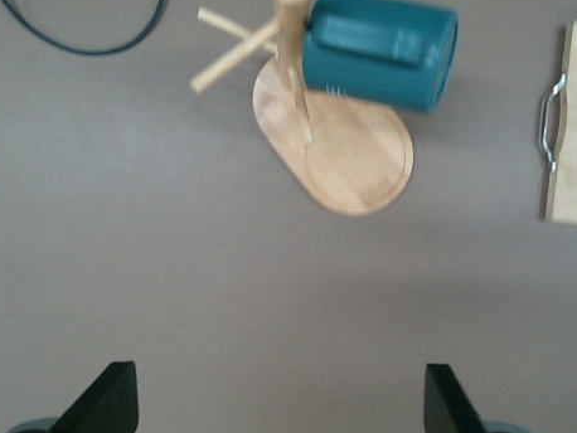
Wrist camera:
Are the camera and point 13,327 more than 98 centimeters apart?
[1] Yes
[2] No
2
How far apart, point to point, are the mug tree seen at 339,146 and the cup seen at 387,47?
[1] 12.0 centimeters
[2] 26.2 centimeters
2
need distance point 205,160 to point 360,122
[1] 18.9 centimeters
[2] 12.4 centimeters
1
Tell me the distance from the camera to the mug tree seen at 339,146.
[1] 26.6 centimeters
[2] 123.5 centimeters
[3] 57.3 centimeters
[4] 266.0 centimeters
3
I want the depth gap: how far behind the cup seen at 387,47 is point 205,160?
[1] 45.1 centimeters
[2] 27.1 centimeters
2
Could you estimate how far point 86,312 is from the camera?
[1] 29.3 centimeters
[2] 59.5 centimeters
2
